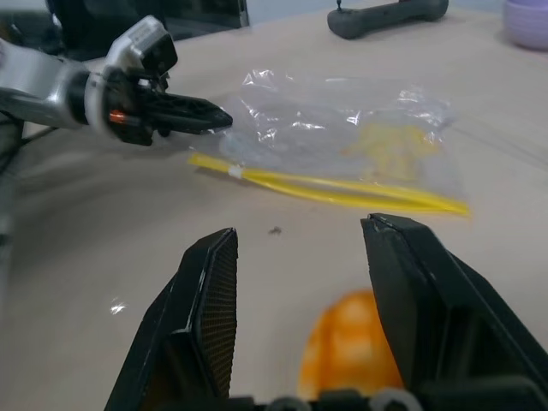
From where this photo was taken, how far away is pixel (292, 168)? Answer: 0.293 m.
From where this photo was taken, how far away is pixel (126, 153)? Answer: 0.349 m.
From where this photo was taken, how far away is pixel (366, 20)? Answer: 0.551 m.
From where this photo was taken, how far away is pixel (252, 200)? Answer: 0.271 m.
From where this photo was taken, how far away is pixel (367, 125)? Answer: 0.323 m.
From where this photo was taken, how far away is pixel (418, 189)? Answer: 0.253 m.
